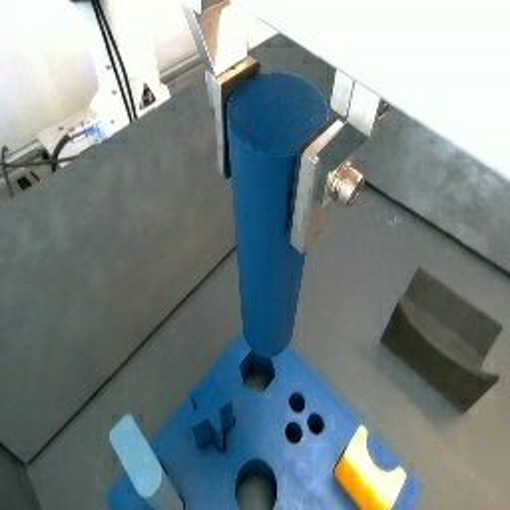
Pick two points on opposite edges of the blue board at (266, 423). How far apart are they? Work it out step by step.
True size ≈ 21.8 cm
Edge pixels: (166, 423), (361, 423)
Size in pixels = 361 − 166 = 195 px
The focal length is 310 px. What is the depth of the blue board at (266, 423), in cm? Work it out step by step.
Distance from the camera = focal length × true size / size in pixels = 310 × 21.8 / 195 = 34.7 cm
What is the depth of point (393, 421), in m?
0.396
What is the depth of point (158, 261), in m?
0.463
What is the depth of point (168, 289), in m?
0.471
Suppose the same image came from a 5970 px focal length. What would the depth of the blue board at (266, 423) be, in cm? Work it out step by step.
Distance from the camera = focal length × true size / size in pixels = 5970 × 21.8 / 195 = 667.4 cm
